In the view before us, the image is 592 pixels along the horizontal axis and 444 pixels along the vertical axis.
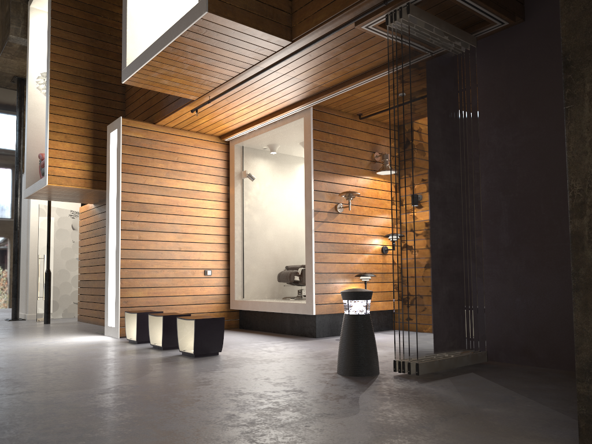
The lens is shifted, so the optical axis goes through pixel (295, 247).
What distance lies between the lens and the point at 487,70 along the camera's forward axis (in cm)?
486

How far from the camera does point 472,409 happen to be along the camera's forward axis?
3.02 m

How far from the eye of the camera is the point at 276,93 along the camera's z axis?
6315 millimetres

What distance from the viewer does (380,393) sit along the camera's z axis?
3460mm

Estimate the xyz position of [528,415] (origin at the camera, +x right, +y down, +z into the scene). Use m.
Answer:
(1.30, 0.94, 2.87)

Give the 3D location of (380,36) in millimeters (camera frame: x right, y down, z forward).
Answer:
(779, -1946, 4711)

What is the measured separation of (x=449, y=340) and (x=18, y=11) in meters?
9.29

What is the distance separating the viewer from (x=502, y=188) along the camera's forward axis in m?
4.71

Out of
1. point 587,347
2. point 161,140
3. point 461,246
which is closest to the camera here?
point 587,347

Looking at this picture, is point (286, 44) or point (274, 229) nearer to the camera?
point (286, 44)

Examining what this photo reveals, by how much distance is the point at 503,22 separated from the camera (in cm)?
448

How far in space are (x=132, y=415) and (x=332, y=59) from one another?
4.01 meters

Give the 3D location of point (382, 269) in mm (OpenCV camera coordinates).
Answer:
(1243, 310, 7366)

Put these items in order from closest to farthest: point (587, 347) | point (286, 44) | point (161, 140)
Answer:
point (587, 347) → point (286, 44) → point (161, 140)

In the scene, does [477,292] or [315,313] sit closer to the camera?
[477,292]

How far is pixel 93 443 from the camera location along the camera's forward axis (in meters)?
2.45

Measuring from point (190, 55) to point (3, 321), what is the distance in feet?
25.4

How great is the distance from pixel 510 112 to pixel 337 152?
2.66 meters

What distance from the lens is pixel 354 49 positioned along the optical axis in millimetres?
5116

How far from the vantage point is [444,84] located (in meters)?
4.38

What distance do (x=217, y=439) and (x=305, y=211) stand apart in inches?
175

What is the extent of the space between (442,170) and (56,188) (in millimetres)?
6114

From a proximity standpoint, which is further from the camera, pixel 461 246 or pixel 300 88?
pixel 300 88
